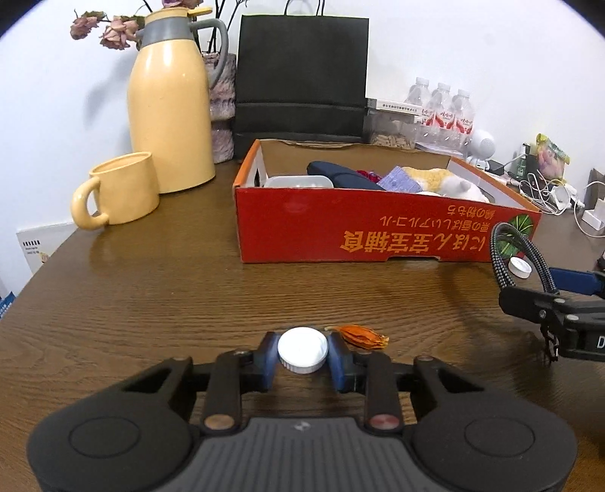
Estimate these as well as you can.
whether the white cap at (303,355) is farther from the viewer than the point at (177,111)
No
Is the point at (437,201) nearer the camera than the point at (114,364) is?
No
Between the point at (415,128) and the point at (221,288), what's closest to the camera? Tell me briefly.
Going with the point at (221,288).
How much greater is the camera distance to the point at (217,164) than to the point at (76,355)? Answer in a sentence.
Depth difference is 38 cm.
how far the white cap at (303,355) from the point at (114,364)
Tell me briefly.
13 cm or so.
